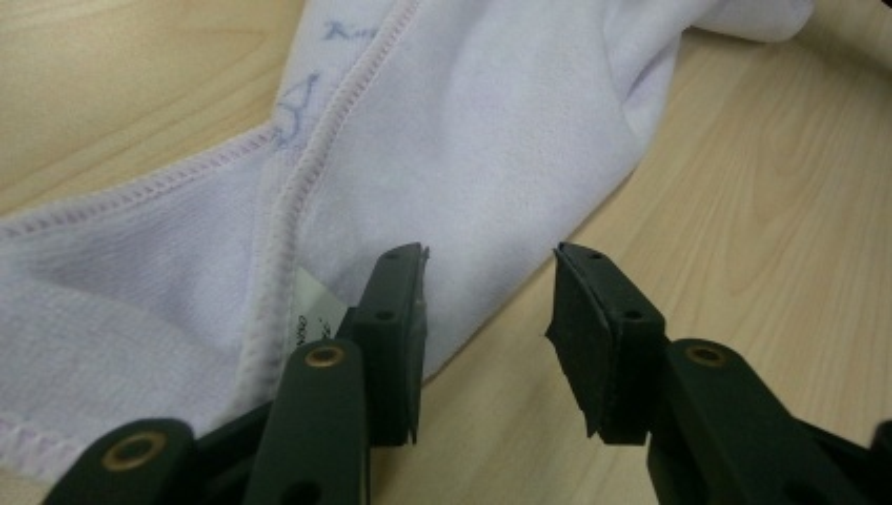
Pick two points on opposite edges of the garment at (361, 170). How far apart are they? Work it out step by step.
Real size: about 8.2 cm
Opposite edges: (286, 64), (476, 332)
Size in the image = sqrt((476 - 286)^2 + (332 - 64)^2) = 329 px
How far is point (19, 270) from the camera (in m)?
0.077
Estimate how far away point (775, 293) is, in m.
0.168
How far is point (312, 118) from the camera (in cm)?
10.1
